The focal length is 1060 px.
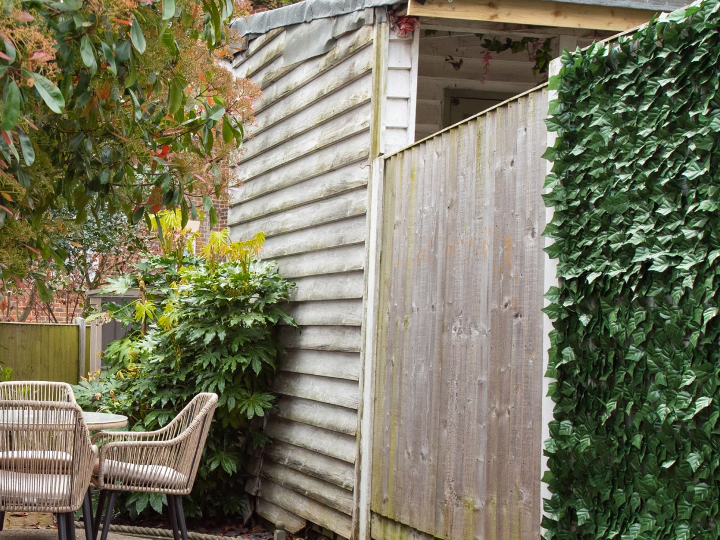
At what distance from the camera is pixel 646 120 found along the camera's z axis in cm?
374

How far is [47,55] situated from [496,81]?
21.9 ft

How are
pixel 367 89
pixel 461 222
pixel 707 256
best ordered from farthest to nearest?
1. pixel 367 89
2. pixel 461 222
3. pixel 707 256

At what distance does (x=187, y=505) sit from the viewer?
727 centimetres

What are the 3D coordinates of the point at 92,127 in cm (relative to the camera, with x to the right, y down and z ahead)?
(-92, -49, 358)

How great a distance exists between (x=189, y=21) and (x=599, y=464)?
207 cm

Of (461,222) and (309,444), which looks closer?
(461,222)

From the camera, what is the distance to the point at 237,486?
7529 mm

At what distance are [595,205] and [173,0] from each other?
5.80ft

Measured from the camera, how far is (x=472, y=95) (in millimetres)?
9389

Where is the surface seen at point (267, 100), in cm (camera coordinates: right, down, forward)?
(-73, -132, 831)

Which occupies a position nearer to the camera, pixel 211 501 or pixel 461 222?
pixel 461 222

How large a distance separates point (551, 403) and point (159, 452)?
220 centimetres

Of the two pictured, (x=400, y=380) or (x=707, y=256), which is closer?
(x=707, y=256)

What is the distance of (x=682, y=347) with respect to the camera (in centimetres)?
348

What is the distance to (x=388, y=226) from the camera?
593 cm

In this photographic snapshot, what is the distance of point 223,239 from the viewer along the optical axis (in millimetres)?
7480

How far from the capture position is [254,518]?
748cm

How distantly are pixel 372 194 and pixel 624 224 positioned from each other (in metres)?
2.46

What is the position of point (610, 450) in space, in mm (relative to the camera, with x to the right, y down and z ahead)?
(855, 629, 3783)

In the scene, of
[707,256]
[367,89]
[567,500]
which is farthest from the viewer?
[367,89]

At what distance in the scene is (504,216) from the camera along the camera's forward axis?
460 centimetres

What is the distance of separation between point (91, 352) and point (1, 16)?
8.41 m
